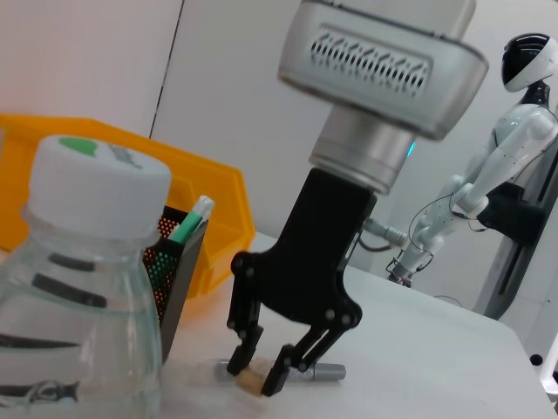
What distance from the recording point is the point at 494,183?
5.850 feet

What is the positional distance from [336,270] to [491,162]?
5.392 ft

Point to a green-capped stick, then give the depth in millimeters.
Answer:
[190, 221], 338 millimeters

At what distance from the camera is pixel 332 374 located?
0.43m

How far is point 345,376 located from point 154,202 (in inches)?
14.15

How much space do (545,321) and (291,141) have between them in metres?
1.48

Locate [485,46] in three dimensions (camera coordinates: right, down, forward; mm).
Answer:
(905, -705, 2289)

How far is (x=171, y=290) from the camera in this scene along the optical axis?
0.32m

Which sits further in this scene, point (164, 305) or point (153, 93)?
point (153, 93)

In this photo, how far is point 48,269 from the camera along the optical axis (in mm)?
123

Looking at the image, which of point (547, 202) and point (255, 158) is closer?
point (255, 158)

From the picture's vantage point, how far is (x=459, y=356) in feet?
1.88

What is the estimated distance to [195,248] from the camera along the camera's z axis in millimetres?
352

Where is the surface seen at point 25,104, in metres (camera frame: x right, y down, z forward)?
(-0.257, -0.112, 0.558)

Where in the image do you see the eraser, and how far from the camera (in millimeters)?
(251,381), 367 millimeters

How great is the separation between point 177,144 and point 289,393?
1.770 ft

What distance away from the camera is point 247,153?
82.9cm

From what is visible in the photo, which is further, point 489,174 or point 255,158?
point 489,174

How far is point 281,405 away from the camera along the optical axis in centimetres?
37.7
